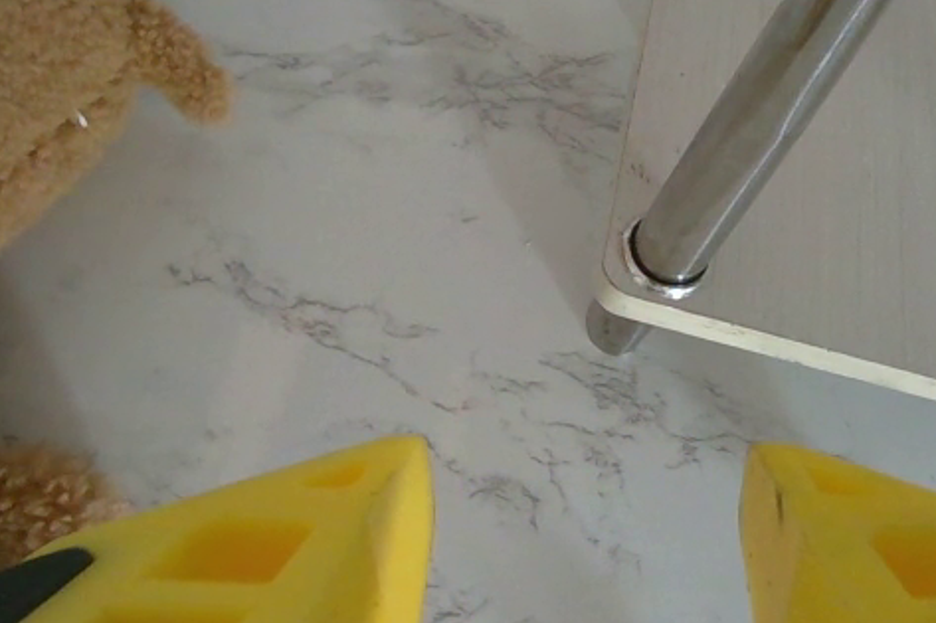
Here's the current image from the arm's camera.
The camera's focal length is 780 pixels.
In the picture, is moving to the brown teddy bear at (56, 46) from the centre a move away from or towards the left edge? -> towards
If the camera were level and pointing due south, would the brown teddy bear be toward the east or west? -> east
